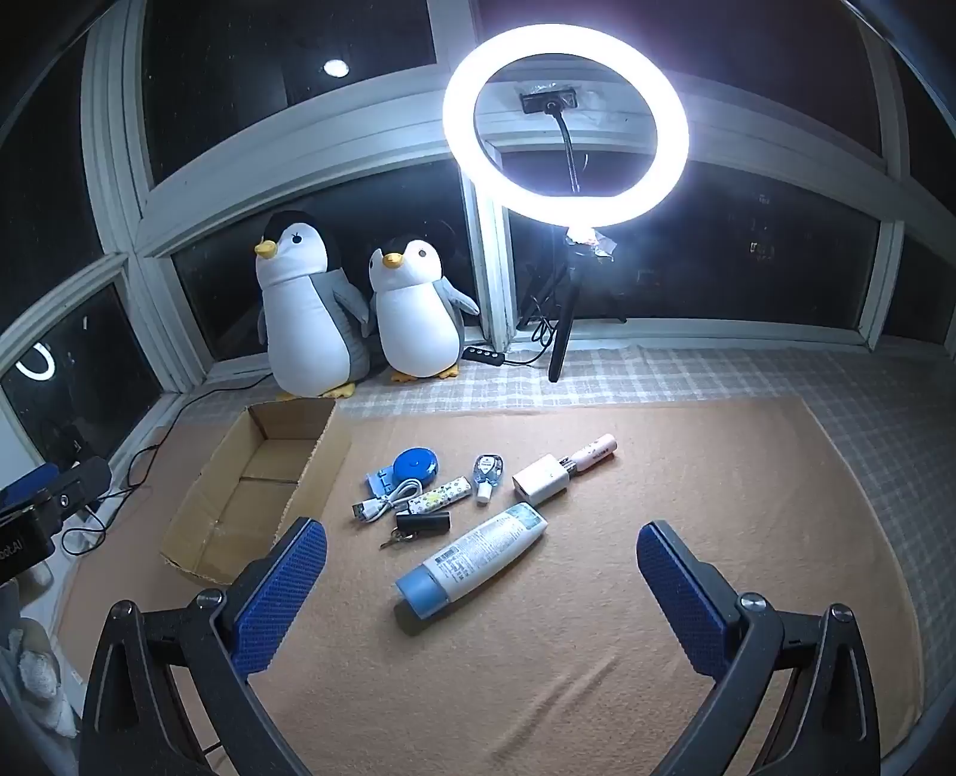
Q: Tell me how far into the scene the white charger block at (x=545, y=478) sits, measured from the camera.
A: 35.5 centimeters.
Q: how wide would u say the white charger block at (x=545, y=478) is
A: 3.7 centimeters.
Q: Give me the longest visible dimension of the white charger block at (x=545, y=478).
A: 5.3 centimeters.
